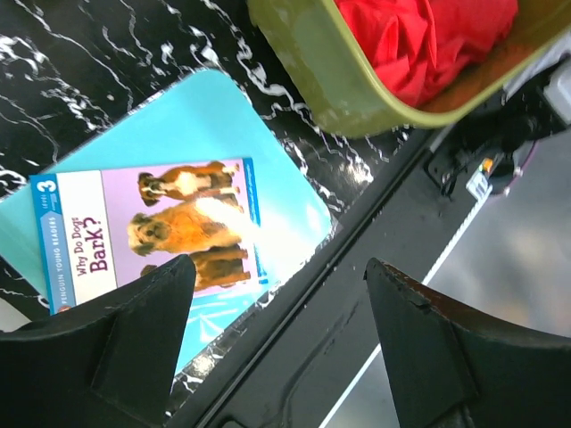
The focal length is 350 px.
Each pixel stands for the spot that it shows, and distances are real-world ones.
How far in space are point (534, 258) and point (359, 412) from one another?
14.94 inches

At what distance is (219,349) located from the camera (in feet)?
1.332

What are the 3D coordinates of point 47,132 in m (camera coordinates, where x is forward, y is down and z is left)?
(0.352, -0.087, 0.245)

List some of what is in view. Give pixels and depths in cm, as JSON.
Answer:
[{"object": "book", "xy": [153, 227], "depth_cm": 37.8}]

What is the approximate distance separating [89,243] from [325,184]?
279 mm

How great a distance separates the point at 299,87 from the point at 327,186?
0.127m

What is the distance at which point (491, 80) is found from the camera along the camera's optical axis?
340 mm

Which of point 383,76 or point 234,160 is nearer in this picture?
point 383,76

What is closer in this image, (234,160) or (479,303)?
(234,160)

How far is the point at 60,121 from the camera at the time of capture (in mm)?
355

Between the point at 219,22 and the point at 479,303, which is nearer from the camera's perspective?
the point at 219,22

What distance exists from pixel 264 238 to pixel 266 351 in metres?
0.139

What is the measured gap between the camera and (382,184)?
18.80 inches

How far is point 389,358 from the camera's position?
4.70 inches

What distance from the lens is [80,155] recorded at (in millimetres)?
359

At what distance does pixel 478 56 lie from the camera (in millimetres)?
431

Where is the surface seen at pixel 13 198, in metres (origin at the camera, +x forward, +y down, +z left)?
(0.340, -0.019, 0.270)

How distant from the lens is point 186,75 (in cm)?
39.6
